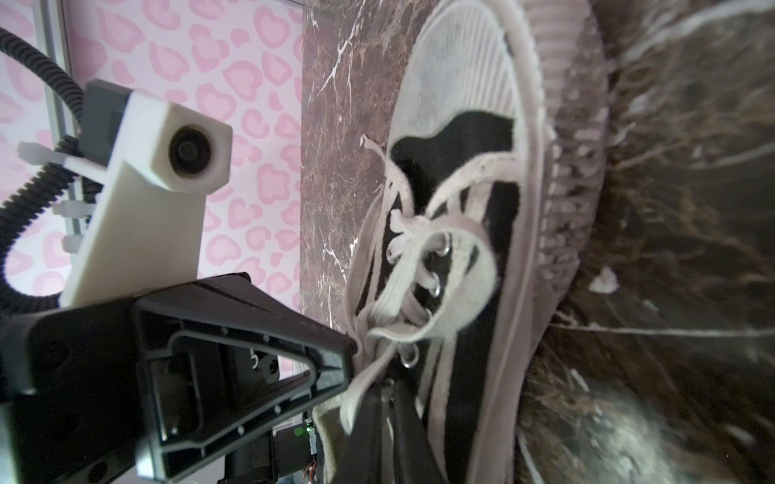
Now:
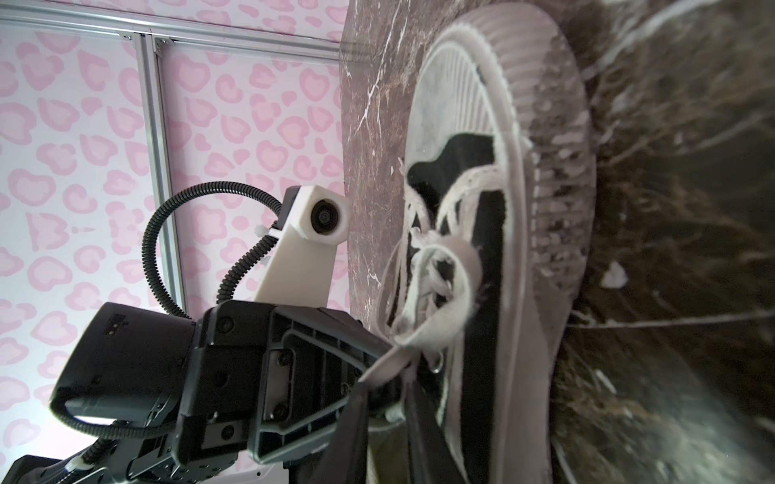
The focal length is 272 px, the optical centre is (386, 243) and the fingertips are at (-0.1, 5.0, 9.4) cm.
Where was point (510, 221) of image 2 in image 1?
[521, 218]
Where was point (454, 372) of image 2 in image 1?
[440, 372]
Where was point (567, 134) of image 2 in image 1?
[588, 130]
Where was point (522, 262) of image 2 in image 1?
[528, 262]
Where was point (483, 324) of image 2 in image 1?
[479, 325]
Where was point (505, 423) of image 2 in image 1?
[486, 422]
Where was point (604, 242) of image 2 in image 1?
[599, 246]
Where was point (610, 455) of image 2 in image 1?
[573, 447]
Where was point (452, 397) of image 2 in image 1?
[437, 398]
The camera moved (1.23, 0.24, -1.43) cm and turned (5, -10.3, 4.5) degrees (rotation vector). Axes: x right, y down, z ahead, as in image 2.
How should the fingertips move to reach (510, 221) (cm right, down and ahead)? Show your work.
Same point in image 1: (521, 218)
Lens distortion: small
With the camera's turn undone = (521, 218) rotated by (-5, 10.3, -4.5) degrees = (586, 227)
Disparity in x = 586 - 510 = 76 px
Pixels from centre = 586 - 386 = 200 px
Depth = (focal length × move right - pixels from centre × move ahead) / disparity = (272 × 1.23 - 200 × (-1.43)) / 76 = (334.56 - (-286)) / 76 = 620.56 / 76 = 8.2 cm
Right of the camera = (x - centre x) × depth / focal length = (510 - 386) × 8.2 / 272 = 3.7 cm
Down from the camera = (y - centre y) × depth / focal length = (221 - 243) × 8.2 / 272 = -0.7 cm
Offset = (right, down, depth) - fingertips = (3.7, -0.7, 8.2) - (-0.1, 5.0, 9.4) = (3.8, -5.7, -1.2) cm
Would the fingertips close on that exact spot? no
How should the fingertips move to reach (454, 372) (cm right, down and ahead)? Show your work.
Same point in image 1: (440, 372)
Lens distortion: small
With the camera's turn undone = (440, 372) rotated by (-5, 10.3, -4.5) degrees = (510, 404)
Disparity in x = 510 - 454 = 56 px
Pixels from centre = 510 - 386 = 124 px
Depth = (focal length × move right - pixels from centre × move ahead) / disparity = (272 × 1.23 - 124 × (-1.43)) / 56 = (334.56 - (-177.32)) / 56 = 511.88 / 56 = 9.1 cm
Right of the camera ≈ 2.3 cm
Down from the camera ≈ 4.1 cm
Offset = (right, down, depth) - fingertips = (2.3, 4.1, 9.1) - (-0.1, 5.0, 9.4) = (2.4, -0.9, -0.3) cm
Would the fingertips close on that exact spot? maybe
